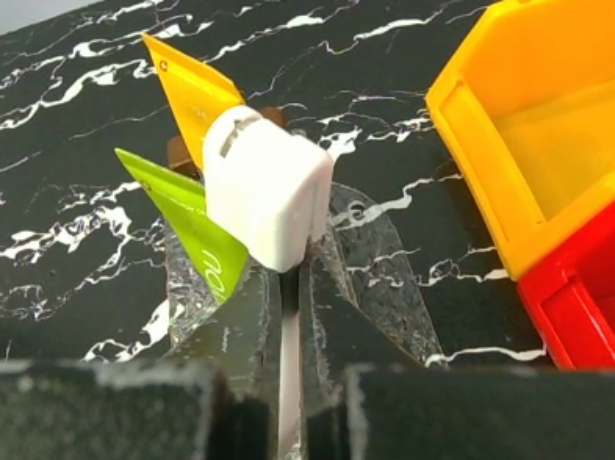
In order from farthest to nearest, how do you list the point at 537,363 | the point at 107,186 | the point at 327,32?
the point at 327,32
the point at 107,186
the point at 537,363

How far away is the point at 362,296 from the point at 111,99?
251 mm

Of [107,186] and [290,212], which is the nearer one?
[290,212]

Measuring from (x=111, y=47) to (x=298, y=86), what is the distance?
173mm

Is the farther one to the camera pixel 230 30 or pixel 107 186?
pixel 230 30

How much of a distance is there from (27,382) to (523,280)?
0.868 feet

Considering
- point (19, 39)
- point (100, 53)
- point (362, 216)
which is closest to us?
point (362, 216)

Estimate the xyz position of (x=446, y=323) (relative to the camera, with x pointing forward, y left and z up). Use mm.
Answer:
(305, -68, -45)

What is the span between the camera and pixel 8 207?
16.33 inches

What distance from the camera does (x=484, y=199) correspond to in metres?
0.30

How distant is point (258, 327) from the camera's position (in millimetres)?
96

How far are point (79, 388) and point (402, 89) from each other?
1.228ft

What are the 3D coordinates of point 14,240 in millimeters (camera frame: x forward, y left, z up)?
(398, 191, -6)

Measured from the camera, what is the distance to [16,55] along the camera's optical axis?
1.658 ft

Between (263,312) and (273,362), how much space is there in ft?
0.06

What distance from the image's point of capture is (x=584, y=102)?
1.141 feet

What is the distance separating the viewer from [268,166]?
0.10 metres

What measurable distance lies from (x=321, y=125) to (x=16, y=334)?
0.22m

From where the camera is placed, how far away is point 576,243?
0.25 meters

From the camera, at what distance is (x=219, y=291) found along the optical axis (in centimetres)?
21.5

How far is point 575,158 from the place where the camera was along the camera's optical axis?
13.10 inches

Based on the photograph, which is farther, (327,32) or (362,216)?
(327,32)

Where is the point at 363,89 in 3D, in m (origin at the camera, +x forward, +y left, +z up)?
(0.395, -0.037, 0.091)
